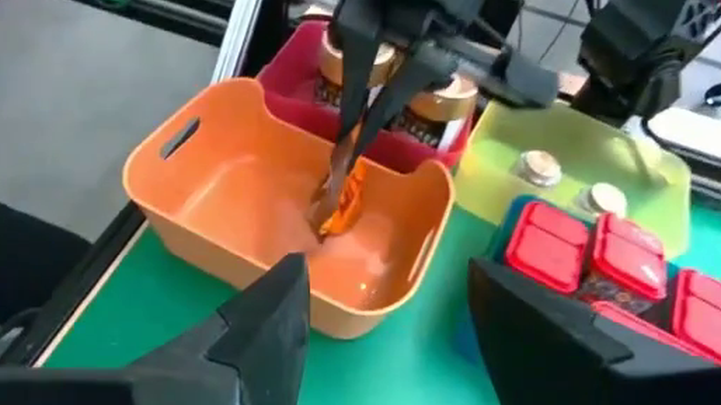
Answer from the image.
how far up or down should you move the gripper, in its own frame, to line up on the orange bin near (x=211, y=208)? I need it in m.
The gripper's vertical error to the orange bin near (x=211, y=208), expressed in its own frame, is 0.084 m down.
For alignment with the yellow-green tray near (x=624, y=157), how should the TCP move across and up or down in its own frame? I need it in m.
The gripper should go 0.255 m right and 0.063 m down.
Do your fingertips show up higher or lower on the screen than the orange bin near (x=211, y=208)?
The fingertips are lower in the picture.
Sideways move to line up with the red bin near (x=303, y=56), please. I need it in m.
Approximately 0.054 m left.
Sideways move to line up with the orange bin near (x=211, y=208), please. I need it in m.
Approximately 0.125 m left.
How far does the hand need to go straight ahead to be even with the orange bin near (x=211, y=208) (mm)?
Still 248 mm.
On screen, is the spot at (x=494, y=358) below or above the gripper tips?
In the 2D image, the spot at (x=494, y=358) is below the gripper tips.
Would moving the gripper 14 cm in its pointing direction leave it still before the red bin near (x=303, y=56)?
Yes
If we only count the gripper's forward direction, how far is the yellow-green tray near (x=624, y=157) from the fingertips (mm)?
About 325 mm along the axis.
